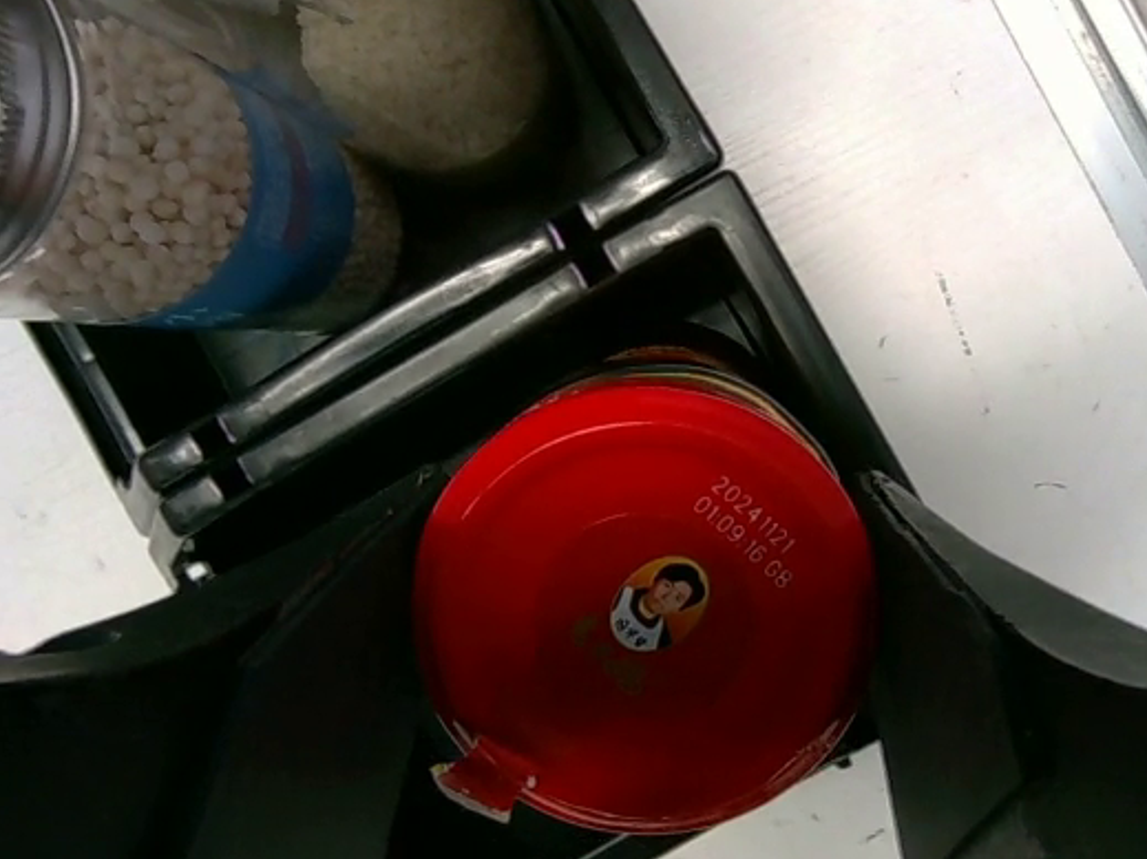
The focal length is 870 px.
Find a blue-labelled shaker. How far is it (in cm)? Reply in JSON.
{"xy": [204, 217], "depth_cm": 15.6}
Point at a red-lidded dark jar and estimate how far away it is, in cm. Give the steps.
Location: (646, 626)
Endpoints: (418, 590), (874, 590)
Size in pixels = 874 − 418 = 456 px
Real size ≈ 5.9 cm
Depth = focal length × real size / size in pixels = 870 × 5.9 / 456 = 11.3 cm
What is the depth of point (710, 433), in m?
0.108
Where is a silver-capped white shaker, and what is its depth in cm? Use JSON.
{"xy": [149, 162], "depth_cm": 13.8}
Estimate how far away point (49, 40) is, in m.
0.115
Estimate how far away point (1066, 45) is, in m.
0.267
